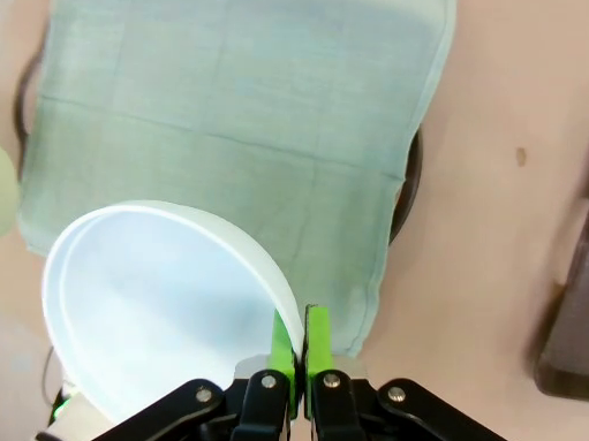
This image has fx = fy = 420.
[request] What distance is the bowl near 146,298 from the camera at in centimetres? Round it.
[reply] 18
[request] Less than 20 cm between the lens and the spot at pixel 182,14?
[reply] no
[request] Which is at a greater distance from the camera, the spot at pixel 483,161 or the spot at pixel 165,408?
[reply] spot at pixel 483,161
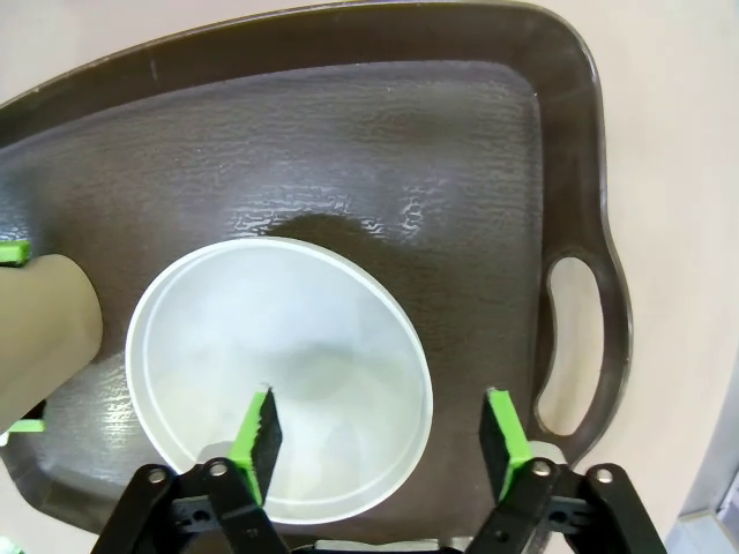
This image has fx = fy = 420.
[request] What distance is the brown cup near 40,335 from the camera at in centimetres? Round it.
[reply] 16
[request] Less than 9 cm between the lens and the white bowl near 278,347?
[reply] no
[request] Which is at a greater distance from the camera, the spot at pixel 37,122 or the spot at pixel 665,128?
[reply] spot at pixel 37,122
